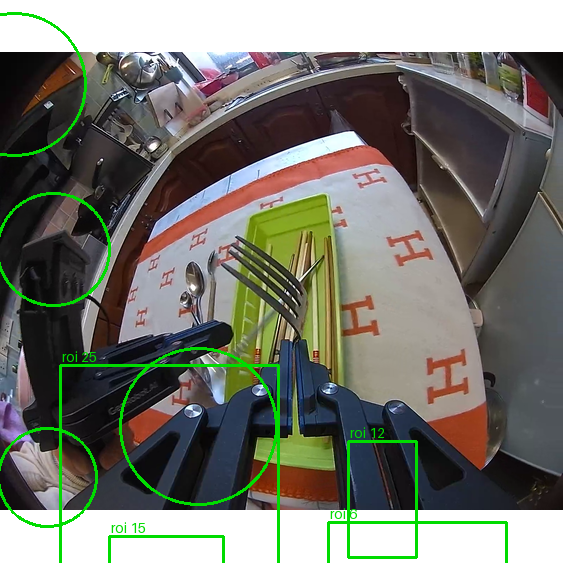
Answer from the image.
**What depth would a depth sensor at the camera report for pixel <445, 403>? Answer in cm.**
About 14.6 cm

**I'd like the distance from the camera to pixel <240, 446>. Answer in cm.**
About 5.1 cm

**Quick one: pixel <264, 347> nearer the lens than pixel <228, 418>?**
No

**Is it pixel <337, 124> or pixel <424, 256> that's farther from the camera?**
Pixel <337, 124>

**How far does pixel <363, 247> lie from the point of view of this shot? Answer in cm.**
About 25.2 cm

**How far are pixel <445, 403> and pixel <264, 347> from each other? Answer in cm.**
About 20.9 cm

